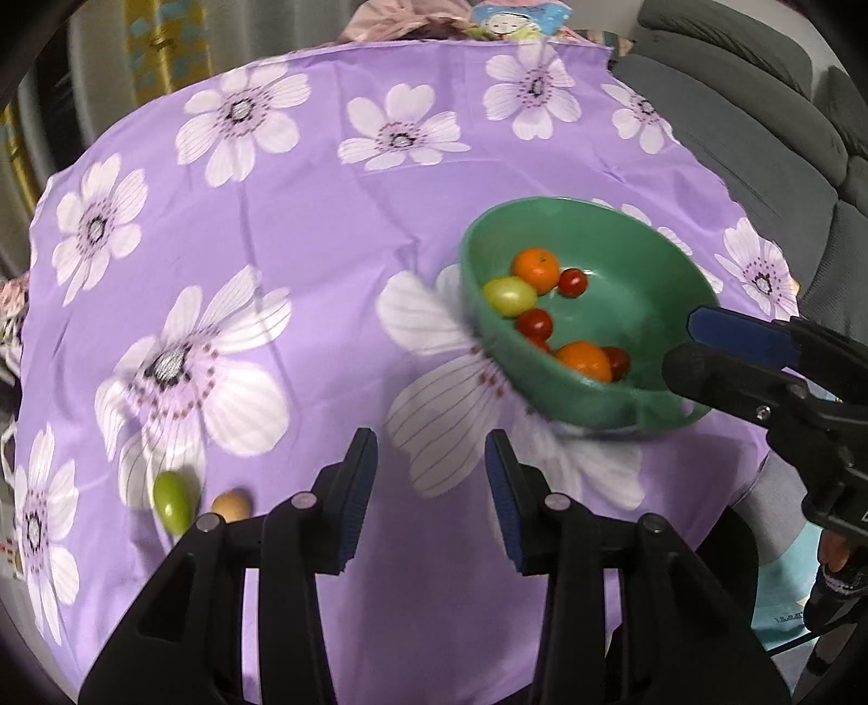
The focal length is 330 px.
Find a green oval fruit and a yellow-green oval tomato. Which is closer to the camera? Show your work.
Green oval fruit: at (172, 502), depth ≈ 14.7 cm
Yellow-green oval tomato: at (509, 296), depth ≈ 24.5 cm
Depths: 14.7 < 24.5
Closer to the camera: green oval fruit
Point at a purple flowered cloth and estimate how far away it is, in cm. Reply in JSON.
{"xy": [337, 228], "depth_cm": 32.4}
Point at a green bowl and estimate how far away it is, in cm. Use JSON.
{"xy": [640, 320], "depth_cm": 25.1}
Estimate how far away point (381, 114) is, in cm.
47.5
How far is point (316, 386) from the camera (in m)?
0.227
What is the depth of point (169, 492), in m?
0.149
